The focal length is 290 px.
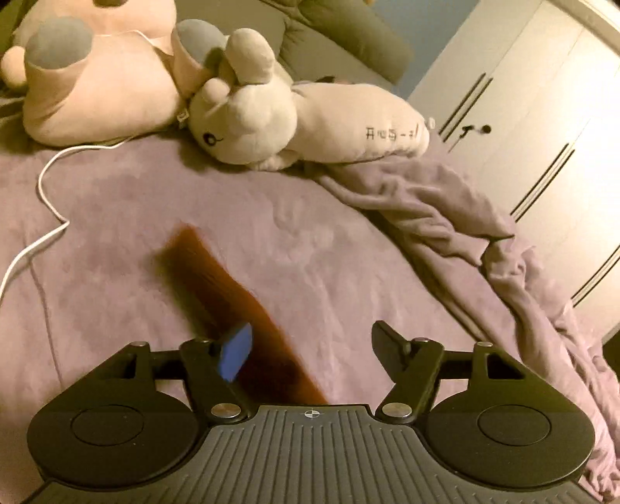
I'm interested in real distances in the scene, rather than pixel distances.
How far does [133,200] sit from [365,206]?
40.3cm

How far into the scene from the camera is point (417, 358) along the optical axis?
0.286 feet

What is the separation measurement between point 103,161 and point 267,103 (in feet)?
0.73

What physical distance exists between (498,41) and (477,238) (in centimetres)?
216.6

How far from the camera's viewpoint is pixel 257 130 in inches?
13.37

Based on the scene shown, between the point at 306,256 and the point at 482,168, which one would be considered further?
the point at 482,168

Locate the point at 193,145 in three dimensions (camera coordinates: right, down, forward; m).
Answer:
(-0.181, -0.170, 0.394)

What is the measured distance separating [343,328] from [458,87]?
7.557 ft

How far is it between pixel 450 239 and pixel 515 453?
1.720 feet

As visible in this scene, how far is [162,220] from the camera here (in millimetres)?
268

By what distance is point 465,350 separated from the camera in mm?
424

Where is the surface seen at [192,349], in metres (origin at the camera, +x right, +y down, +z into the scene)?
(-0.042, 0.033, 0.092)

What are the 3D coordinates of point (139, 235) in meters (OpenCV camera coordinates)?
(-0.164, -0.020, 0.239)

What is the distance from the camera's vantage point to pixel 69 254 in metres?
0.18

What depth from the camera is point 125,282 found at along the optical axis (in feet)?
0.66

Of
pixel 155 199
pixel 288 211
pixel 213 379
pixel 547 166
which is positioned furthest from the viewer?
pixel 547 166

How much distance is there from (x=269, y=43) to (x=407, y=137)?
2.079 ft

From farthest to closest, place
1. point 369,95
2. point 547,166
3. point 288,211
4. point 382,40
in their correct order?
point 547,166, point 382,40, point 369,95, point 288,211

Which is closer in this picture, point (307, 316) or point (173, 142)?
point (307, 316)

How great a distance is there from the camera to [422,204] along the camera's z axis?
511 mm

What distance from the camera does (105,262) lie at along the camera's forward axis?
0.655ft

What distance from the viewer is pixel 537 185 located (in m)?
1.55
